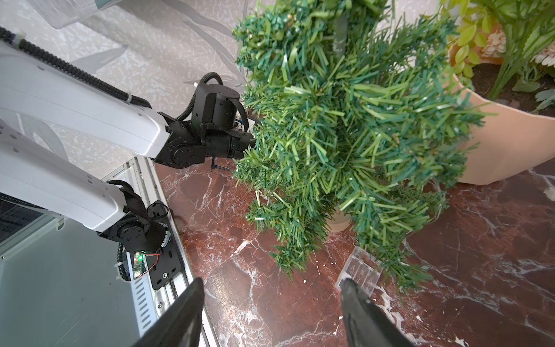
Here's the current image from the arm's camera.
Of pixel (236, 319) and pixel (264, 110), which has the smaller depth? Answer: pixel (264, 110)
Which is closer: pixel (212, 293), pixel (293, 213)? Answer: pixel (293, 213)
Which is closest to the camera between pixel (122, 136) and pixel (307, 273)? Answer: pixel (122, 136)
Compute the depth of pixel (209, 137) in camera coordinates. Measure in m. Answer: 0.350
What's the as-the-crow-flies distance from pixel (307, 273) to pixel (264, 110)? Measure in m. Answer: 0.306
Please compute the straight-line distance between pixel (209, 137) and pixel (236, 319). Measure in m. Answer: 0.310
